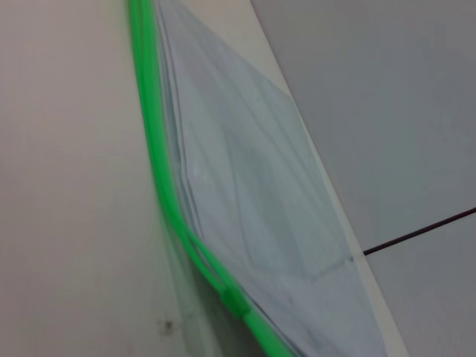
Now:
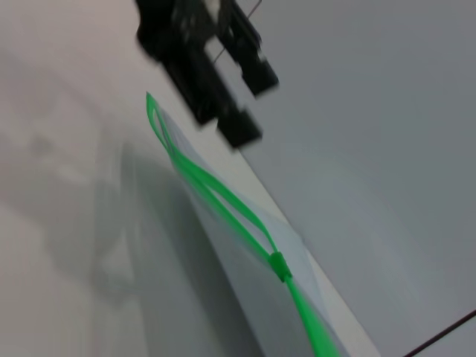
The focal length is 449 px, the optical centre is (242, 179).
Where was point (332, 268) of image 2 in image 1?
[328, 157]
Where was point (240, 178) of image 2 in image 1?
[257, 44]
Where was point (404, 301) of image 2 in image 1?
[394, 198]
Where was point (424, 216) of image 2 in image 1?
[439, 118]
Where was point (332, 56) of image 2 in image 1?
out of view
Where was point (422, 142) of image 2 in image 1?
[459, 42]
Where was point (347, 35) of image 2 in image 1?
out of view
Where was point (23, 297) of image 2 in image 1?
[50, 37]
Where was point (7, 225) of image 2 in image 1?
out of view
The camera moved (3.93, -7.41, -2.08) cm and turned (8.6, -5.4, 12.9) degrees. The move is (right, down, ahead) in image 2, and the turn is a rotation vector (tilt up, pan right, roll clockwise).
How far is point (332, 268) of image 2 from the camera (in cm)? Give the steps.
Same point in image 1: (328, 157)
Lens distortion: small
Without the rotation = (328, 157) rotated by (-8.6, 5.4, -12.9) degrees = (373, 200)
Disparity in y = 200 − 268 = -68 px
Pixels from centre = 200 − 179 = 21 px
Depth = (focal length × move down − pixels from centre × move ahead) / disparity = (449 × (-7.41) − 21 × (-2.08)) / (-68) = (-3327.09 − (-43.68)) / (-68) = -3283.41 / (-68) = 48.3 cm
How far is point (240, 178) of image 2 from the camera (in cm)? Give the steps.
Same point in image 1: (257, 44)
Lens distortion: small
Without the rotation = (257, 44) rotated by (-8.6, 5.4, -12.9) degrees = (276, 109)
Disparity in y = 109 − 178 = -69 px
Pixels from centre = 109 − 179 = -70 px
Depth = (focal length × move down − pixels from centre × move ahead) / disparity = (449 × (-7.41) − (-70) × (-2.08)) / (-69) = (-3327.09 − 145.6) / (-69) = -3472.69 / (-69) = 50.3 cm
